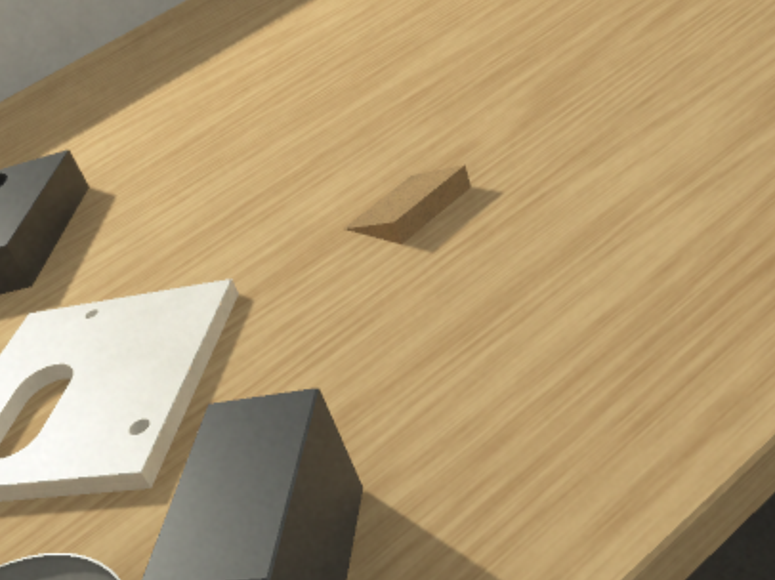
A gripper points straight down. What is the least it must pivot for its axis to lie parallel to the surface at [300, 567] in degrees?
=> 0
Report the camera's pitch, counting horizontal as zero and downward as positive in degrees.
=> 32
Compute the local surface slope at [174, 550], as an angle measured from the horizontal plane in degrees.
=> 0
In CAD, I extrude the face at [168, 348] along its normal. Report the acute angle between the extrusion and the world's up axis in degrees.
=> 0
